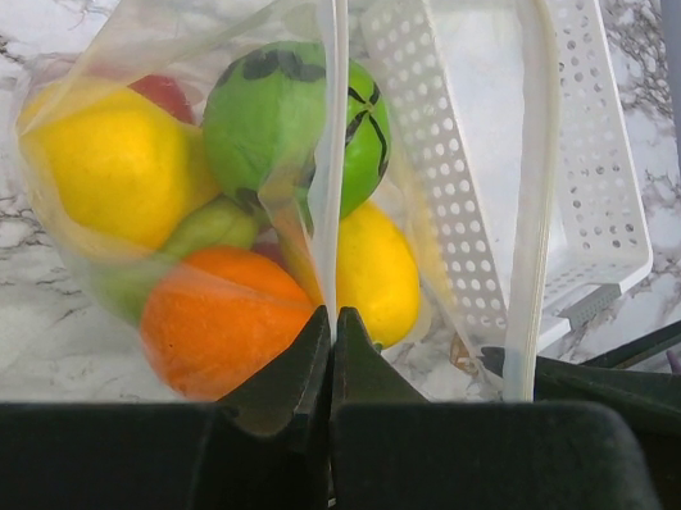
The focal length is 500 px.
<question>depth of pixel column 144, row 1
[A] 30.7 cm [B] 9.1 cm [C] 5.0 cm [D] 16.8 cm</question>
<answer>A</answer>
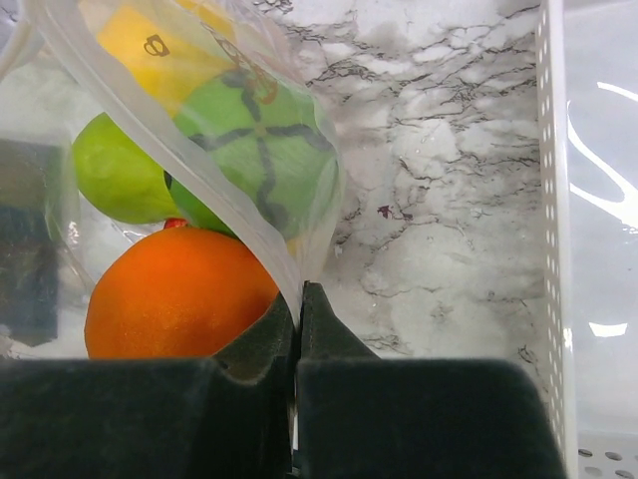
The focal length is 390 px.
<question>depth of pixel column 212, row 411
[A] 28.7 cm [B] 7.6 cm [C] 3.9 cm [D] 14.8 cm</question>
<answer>C</answer>
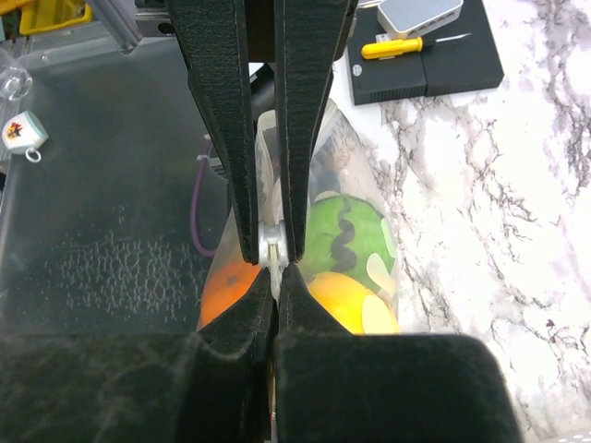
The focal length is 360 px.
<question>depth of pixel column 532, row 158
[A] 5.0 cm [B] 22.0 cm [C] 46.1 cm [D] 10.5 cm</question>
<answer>C</answer>
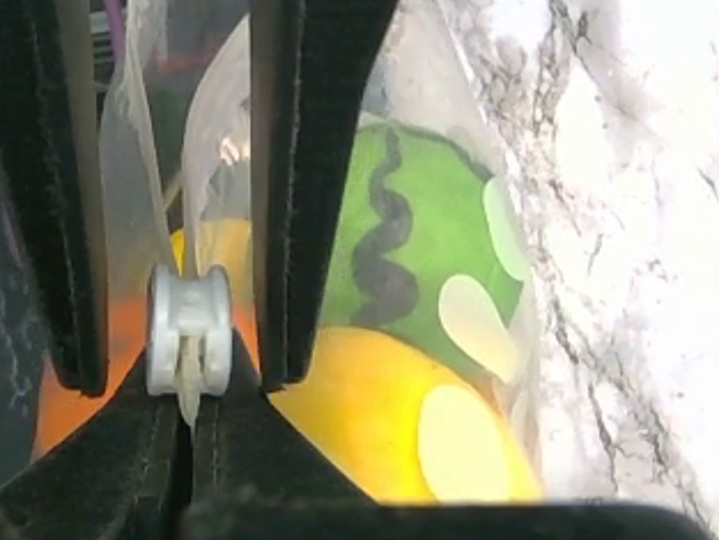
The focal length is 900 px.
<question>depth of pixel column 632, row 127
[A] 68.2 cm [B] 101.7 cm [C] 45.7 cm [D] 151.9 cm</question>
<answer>C</answer>
